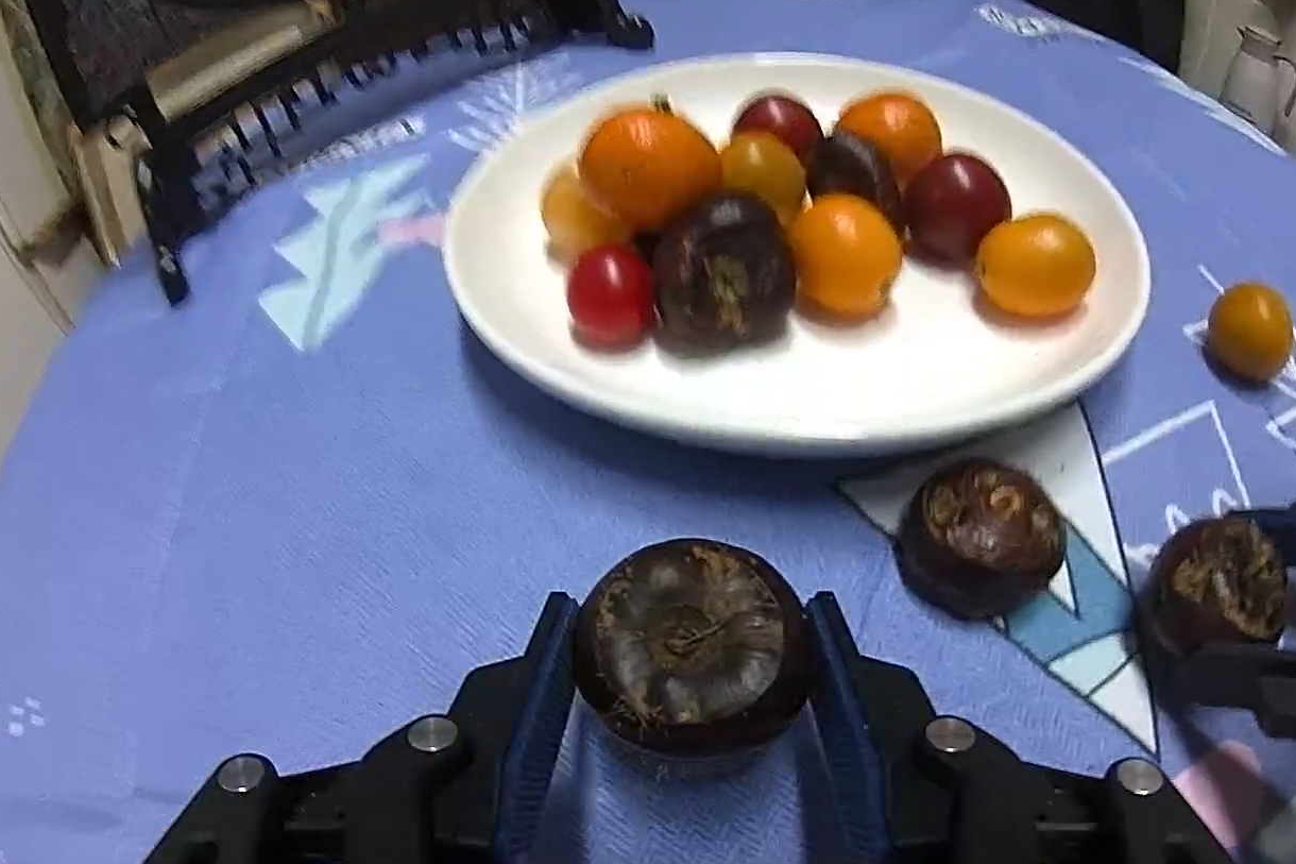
If the camera were centred on the small orange seen at (848, 252) and should pan to centre the big orange mandarin seen at (647, 166), which pan direction would be an error, left or right? Right
Rotating the image by a half turn, which half holds the blue patterned cloth seen at (275, 506), left or right? Right
Wiping the photo from its left edge toward its right edge, which gets reached sooner, the red tomato seen at (612, 290) or the small orange seen at (848, 252)? The red tomato
